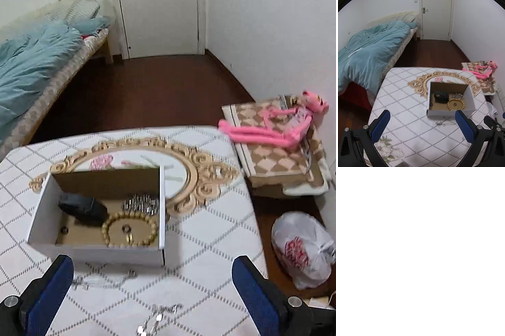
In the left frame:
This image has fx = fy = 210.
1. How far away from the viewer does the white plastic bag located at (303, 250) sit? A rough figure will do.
Around 0.50 m
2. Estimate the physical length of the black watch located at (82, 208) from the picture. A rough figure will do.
Around 0.08 m
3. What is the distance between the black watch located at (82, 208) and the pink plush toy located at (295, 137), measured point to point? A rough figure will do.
Around 0.68 m
